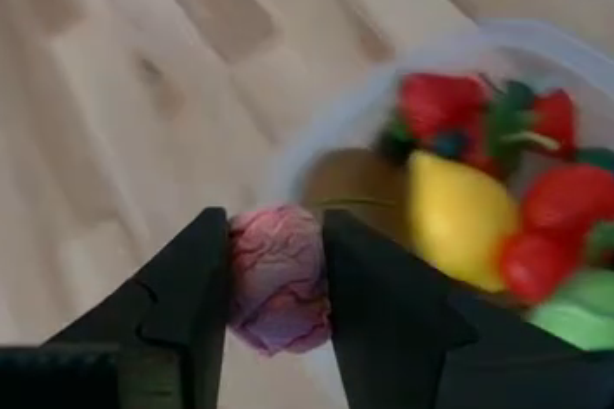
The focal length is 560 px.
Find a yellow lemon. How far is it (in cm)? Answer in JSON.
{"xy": [458, 220], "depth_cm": 22.1}
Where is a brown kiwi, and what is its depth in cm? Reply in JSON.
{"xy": [356, 184], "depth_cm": 23.4}
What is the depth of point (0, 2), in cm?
40.8
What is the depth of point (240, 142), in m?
0.307
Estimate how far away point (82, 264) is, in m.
0.303
